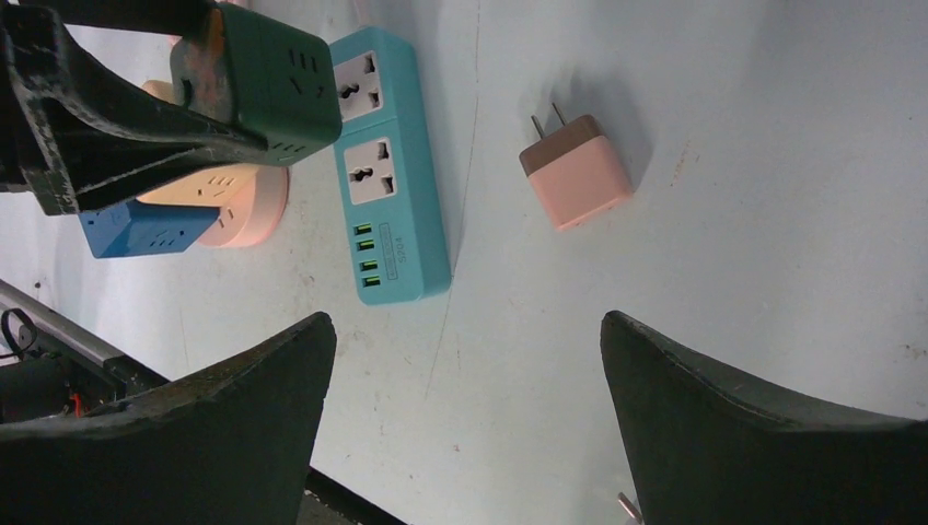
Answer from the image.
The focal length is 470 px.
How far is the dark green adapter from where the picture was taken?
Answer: around 20.2 cm
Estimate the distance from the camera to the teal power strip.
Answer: around 26.7 cm
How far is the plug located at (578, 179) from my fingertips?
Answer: around 10.8 cm
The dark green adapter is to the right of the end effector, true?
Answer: no
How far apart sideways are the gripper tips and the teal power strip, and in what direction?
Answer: 4.6 cm to the left
